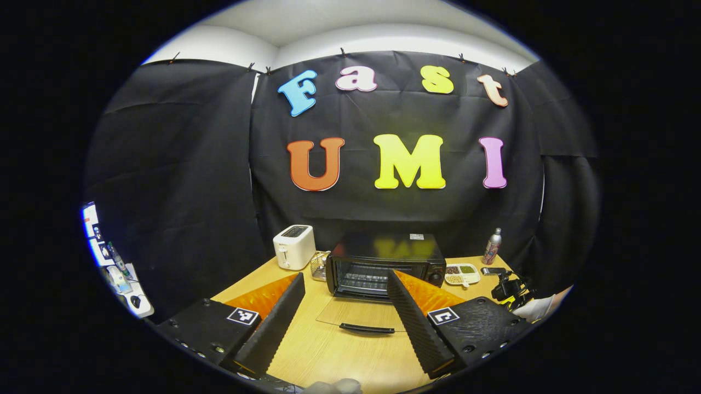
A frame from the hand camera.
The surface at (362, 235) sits 22.2 inches from the camera.
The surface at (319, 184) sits 31.7 inches from the camera.
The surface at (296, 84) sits 29.2 inches from the camera.
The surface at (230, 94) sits 22.5 inches from the camera.
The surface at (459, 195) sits 26.4 inches from the camera.
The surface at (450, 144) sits 25.7 inches from the camera.
